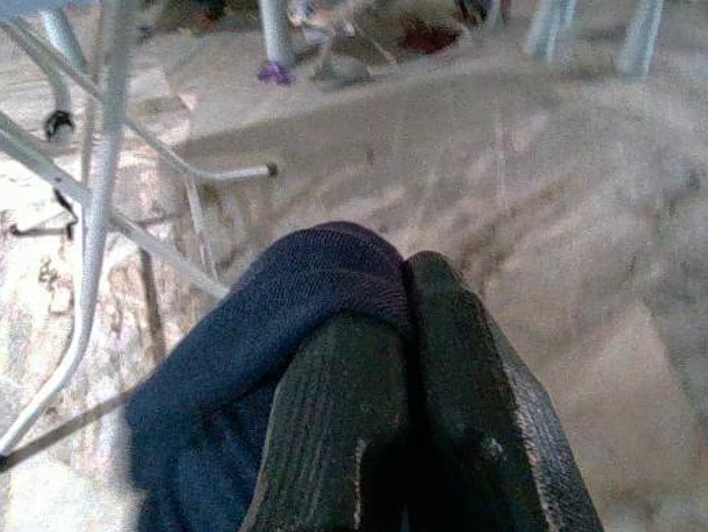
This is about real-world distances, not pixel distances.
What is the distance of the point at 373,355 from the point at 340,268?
0.017m

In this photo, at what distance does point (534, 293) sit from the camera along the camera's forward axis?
976 millimetres

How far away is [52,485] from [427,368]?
919 millimetres

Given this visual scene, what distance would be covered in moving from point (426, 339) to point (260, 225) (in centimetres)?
106.4

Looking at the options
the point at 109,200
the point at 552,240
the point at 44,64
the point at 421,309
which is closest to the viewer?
the point at 421,309

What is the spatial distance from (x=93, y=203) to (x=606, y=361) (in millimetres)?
783

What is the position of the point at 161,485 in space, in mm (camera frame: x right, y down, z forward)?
(-33, 37, 94)

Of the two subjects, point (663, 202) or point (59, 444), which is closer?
point (59, 444)

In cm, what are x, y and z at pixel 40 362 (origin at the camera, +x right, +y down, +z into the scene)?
(-53.6, 16.4, 93.6)

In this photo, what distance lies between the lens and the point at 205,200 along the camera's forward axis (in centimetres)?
116.5

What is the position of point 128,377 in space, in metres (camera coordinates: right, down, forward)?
(-0.372, 0.183, 0.910)

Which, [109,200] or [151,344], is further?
[151,344]

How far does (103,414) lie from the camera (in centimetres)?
87.3

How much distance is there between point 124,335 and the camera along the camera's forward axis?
0.962 metres

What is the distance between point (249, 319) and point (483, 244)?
1007 mm

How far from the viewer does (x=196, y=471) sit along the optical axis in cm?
8.9

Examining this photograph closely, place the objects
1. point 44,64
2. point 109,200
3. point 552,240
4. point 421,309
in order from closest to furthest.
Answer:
1. point 421,309
2. point 109,200
3. point 44,64
4. point 552,240

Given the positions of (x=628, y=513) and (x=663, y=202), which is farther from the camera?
(x=663, y=202)

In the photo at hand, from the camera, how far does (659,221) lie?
3.550 ft

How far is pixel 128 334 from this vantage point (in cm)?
96.4

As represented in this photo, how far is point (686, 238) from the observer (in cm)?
105.2

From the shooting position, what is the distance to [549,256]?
3.382ft

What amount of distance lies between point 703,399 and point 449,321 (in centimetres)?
95.5
